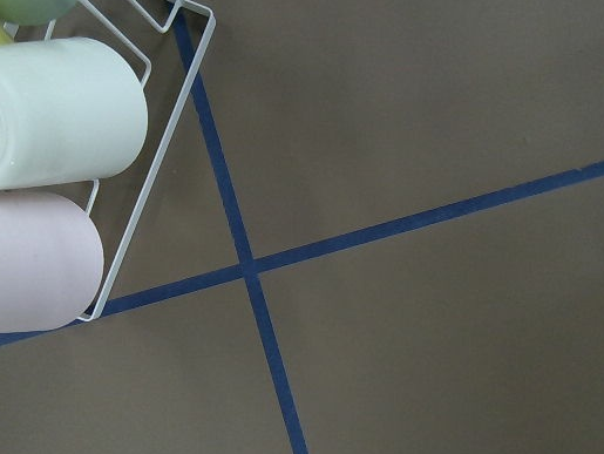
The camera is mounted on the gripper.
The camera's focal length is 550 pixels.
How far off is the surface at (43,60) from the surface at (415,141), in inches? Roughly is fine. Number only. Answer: 9
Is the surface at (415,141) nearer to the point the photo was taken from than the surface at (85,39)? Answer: No.
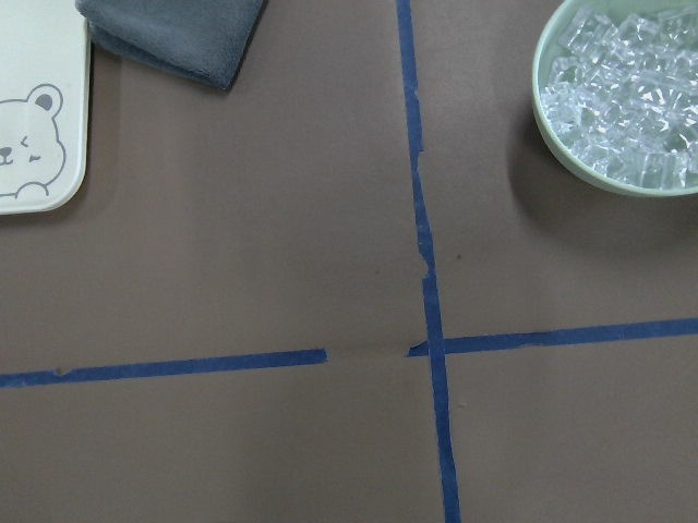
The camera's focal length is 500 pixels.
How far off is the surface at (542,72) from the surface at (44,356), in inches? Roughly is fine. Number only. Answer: 15
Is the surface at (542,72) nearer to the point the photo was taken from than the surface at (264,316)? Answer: Yes.
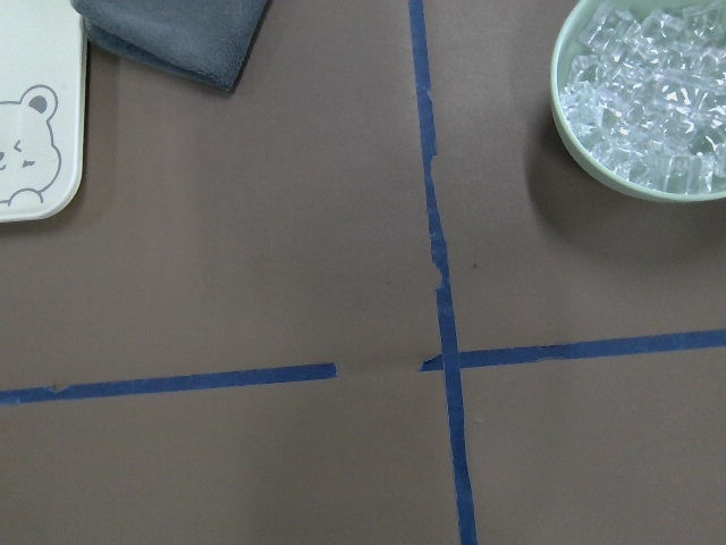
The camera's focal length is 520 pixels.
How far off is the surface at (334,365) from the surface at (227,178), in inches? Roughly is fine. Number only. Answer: 6
